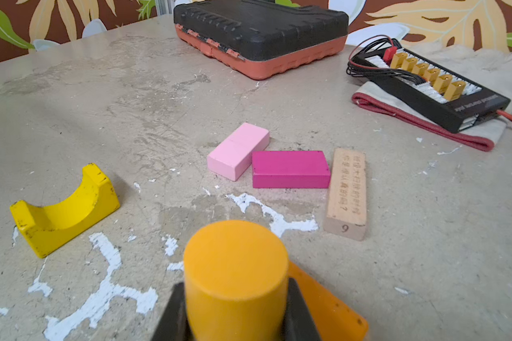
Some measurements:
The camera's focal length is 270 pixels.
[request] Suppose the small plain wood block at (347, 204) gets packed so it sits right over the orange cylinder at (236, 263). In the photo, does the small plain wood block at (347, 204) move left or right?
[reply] left
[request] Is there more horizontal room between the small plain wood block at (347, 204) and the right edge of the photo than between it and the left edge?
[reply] no
